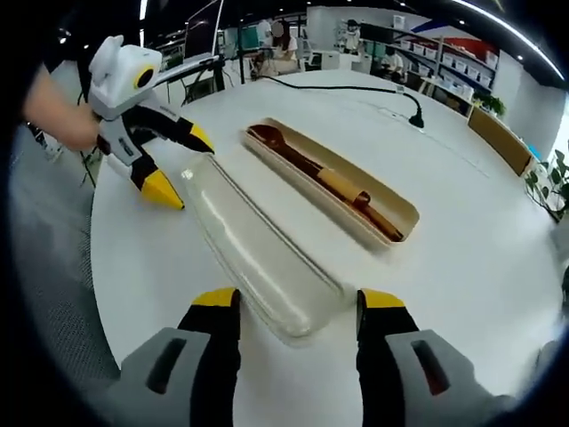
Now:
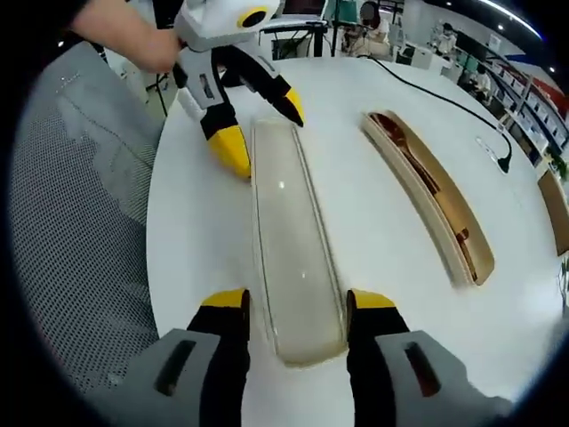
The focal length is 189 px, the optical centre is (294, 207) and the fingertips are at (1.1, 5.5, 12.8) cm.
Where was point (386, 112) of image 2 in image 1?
[264, 121]
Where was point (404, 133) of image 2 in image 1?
[282, 132]
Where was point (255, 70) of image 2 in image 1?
[160, 120]
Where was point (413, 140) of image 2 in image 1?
[291, 135]
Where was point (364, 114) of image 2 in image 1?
[243, 131]
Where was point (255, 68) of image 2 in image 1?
[160, 119]
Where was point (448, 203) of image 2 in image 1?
[339, 176]
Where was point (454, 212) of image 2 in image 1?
[349, 181]
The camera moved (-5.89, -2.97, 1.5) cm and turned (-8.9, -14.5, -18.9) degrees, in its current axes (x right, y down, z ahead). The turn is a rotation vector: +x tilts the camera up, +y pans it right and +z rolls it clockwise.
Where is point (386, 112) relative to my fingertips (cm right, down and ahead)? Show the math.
Match in image 1: (264, 121)
Lens distortion: too large to triangulate
Depth ≈ 21.4 cm
Right of the camera ≈ 12.6 cm
Down from the camera ≈ -13.0 cm
From the fingertips = (right, down, depth) - fingertips = (12.6, -13.0, 21.4) - (1.1, 5.5, 12.8) = (11.5, -18.5, 8.6) cm
Would the fingertips close on that exact spot? no
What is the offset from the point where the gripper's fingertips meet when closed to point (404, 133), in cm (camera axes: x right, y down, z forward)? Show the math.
Match in image 1: (282, 132)
Lens distortion: too large to triangulate
Depth ≈ 19.2 cm
Right of the camera ≈ 13.7 cm
Down from the camera ≈ -9.1 cm
From the fingertips = (right, down, depth) - fingertips = (13.7, -9.1, 19.2) - (1.1, 5.5, 12.8) = (12.6, -14.6, 6.4) cm
Would the fingertips close on that exact spot? no
